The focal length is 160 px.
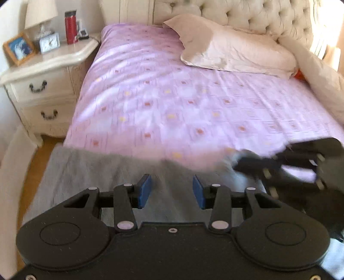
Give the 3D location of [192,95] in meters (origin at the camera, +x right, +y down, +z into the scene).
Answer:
(0.038, -0.098, 0.331)

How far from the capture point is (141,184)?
0.108 meters

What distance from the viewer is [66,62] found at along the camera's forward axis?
0.454m

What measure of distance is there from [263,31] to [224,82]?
2.650 ft

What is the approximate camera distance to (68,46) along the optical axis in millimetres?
518

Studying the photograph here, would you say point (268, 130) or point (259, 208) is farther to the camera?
point (268, 130)

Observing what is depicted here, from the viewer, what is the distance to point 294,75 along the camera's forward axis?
619 mm

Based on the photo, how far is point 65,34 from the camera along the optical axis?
0.499 meters

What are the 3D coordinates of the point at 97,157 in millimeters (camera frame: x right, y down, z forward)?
(-97, 20, 185)

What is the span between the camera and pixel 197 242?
5.2 cm

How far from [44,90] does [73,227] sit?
760 mm

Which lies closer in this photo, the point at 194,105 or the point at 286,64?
the point at 194,105

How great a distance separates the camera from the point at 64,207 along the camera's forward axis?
6.4 centimetres

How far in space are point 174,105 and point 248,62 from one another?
1.433ft

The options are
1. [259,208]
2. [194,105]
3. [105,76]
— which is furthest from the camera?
[105,76]

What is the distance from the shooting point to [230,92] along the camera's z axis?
36.6cm

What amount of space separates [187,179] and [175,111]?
0.483 feet

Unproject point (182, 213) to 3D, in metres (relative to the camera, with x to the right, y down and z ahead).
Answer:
(0.008, 0.076, 0.157)

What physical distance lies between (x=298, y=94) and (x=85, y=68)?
2.860 feet

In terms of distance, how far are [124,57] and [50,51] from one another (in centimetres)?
44.8

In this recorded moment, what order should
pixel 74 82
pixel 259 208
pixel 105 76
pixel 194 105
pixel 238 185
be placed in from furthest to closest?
1. pixel 74 82
2. pixel 105 76
3. pixel 194 105
4. pixel 238 185
5. pixel 259 208

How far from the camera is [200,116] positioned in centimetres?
28.9
